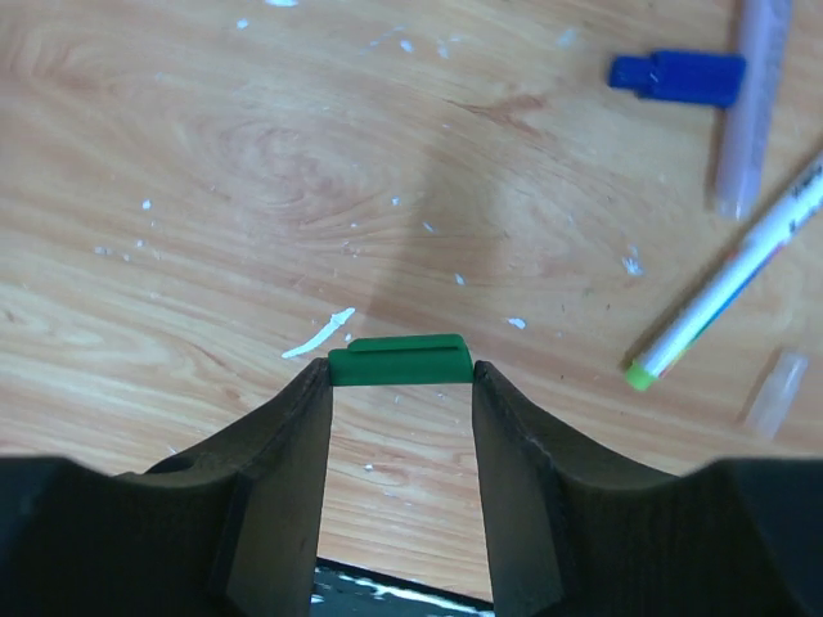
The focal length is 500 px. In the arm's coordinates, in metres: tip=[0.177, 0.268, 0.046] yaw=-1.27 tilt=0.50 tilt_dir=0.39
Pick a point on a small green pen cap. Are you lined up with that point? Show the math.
Small green pen cap: at (435, 359)
Going straight down, the gripper lands at: (386, 371)
Gap right in the image ≈ 0.014 m
Gap up in the image ≈ 0.009 m
Image right, in the arm's axes = (cos(yaw), sin(yaw)) = (cos(-1.27), sin(-1.27)) = (0.296, -0.955)
Image up, in the arm's axes = (-sin(yaw), cos(yaw)) = (0.955, 0.296)
Move = gap right × image right + gap up × image up = 0.014 × (0.296, -0.955) + 0.009 × (0.955, 0.296) = (0.013, -0.011) m
New position = tip + move = (0.177, 0.268) + (0.013, -0.011) = (0.190, 0.257) m
Length of the move = √(0.013² + (-0.011)²) = 0.017 m
Lined up (within 0.02 m)? 0.017 < 0.02, so yes
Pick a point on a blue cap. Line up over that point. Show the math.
Blue cap: at (696, 77)
Going straight down, the gripper lands at: (386, 371)
Gap right in the image ≈ 0.084 m
Gap up in the image ≈ 0.082 m
Image right, in the arm's axes = (cos(yaw), sin(yaw)) = (cos(-1.27), sin(-1.27)) = (0.296, -0.955)
Image up, in the arm's axes = (-sin(yaw), cos(yaw)) = (0.955, 0.296)
Move = gap right × image right + gap up × image up = 0.084 × (0.296, -0.955) + 0.082 × (0.955, 0.296) = (0.103, -0.056) m
New position = tip + move = (0.177, 0.268) + (0.103, -0.056) = (0.280, 0.212) m
Length of the move = √(0.103² + (-0.056)²) = 0.117 m
Lined up before the move (within 0.02 m)? 0.117 ≥ 0.02, so no
